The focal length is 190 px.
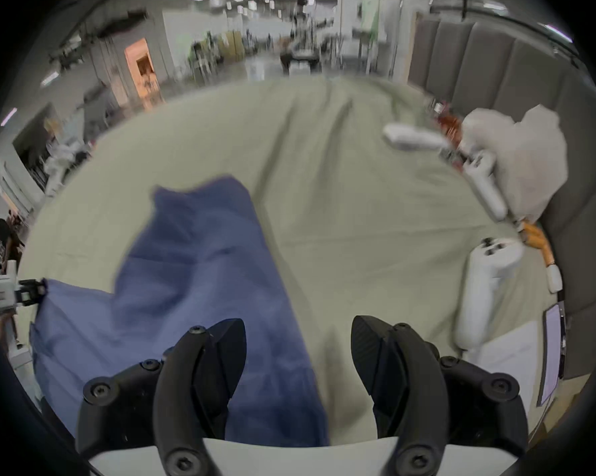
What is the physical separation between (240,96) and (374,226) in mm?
524

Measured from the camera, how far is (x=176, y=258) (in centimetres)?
16.2

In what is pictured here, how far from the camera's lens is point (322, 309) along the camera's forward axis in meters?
0.141

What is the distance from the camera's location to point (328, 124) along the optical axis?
0.290 meters

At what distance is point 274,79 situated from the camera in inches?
20.88

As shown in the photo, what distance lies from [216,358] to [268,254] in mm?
100

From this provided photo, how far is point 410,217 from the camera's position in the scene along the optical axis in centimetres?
18.4

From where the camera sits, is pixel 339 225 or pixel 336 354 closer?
pixel 336 354

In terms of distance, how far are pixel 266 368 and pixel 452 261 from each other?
0.659 feet

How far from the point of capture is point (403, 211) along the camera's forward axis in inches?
7.42

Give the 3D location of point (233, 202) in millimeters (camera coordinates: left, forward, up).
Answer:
(67, 187, 36)

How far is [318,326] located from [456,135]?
451 mm

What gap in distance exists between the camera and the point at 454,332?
115mm

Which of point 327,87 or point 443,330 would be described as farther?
point 327,87

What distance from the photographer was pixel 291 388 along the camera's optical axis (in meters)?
0.107

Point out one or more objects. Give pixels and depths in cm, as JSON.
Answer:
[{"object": "shirt", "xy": [206, 275], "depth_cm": 15.4}]

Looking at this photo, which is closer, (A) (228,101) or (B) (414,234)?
(B) (414,234)

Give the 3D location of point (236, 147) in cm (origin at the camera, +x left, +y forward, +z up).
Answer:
(9.7, 26.7, 14.2)
